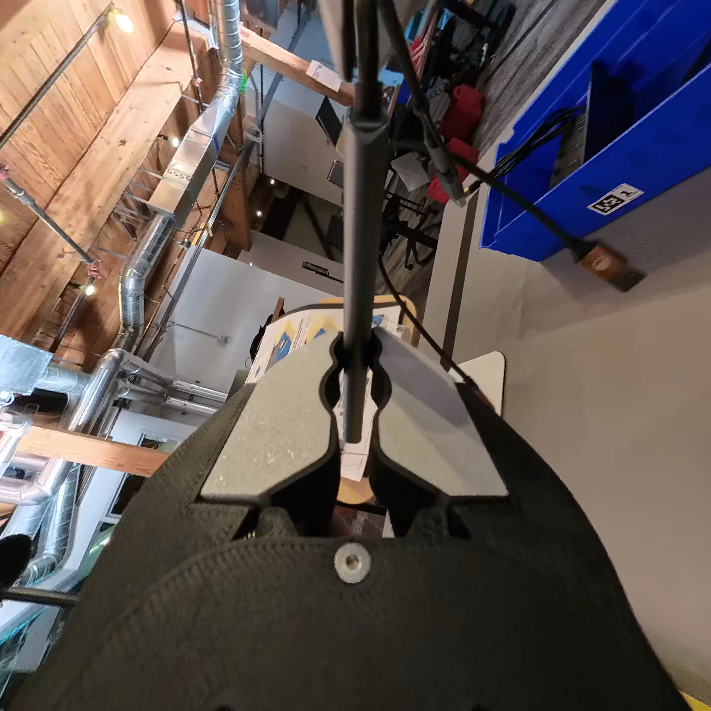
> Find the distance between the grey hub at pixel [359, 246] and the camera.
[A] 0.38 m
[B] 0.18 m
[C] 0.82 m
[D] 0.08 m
D
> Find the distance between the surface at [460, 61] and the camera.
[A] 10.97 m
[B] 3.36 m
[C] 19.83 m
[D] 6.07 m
B
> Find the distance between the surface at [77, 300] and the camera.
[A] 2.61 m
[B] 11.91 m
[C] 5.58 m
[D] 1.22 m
A
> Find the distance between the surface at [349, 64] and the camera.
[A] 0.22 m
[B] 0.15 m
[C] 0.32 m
B
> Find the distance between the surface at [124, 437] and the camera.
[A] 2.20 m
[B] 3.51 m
B
